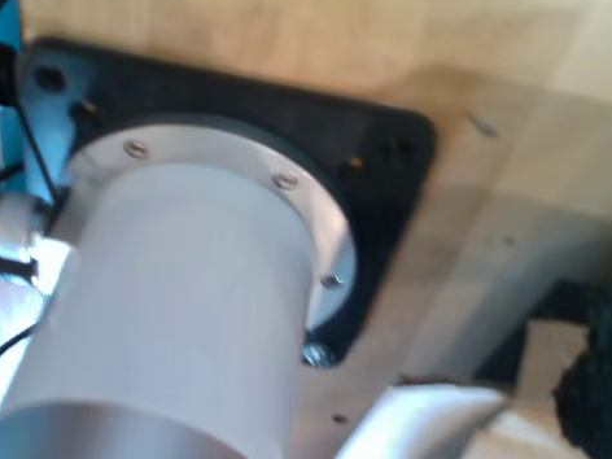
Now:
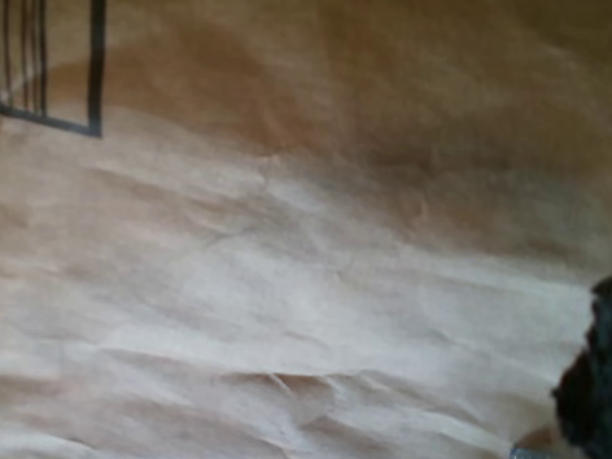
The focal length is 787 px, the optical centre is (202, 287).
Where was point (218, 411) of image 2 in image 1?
out of view
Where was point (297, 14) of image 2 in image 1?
out of view
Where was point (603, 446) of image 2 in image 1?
on the gripper
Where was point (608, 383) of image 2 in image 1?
on the gripper
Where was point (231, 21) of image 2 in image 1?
out of view
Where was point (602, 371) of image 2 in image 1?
on the gripper
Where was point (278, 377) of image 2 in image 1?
out of view
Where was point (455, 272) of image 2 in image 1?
out of view
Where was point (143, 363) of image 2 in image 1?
out of view
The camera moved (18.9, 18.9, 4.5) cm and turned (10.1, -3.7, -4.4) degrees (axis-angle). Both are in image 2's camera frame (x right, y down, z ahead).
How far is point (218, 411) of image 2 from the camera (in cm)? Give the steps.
In image 1: out of view, so can't triangulate
Depth ~ 27.3 cm
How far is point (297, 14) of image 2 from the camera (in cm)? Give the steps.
In image 1: out of view, so can't triangulate
Depth ~ 15.2 cm
